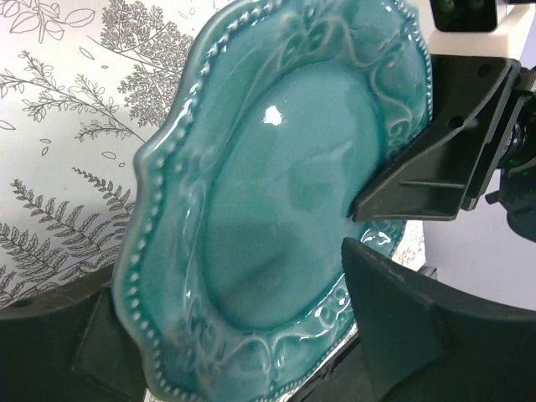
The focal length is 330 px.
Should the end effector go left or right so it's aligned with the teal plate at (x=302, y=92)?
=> right
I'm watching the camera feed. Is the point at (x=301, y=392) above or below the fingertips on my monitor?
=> below
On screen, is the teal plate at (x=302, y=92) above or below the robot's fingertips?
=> above
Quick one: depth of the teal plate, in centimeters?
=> 13.3
